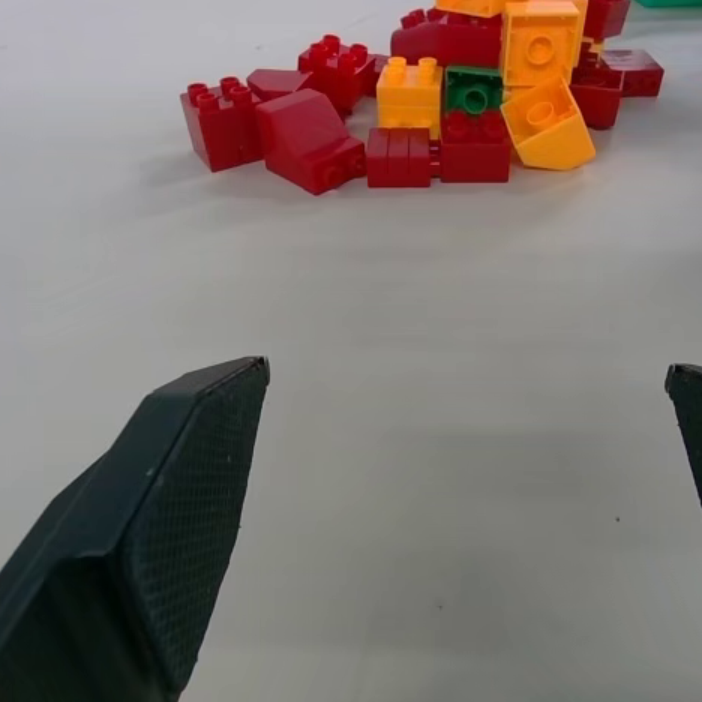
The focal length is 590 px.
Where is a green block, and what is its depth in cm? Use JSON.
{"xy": [473, 87], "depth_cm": 25.4}
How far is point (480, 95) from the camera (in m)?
0.26
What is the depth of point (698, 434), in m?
0.10
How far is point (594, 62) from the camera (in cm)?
28.5
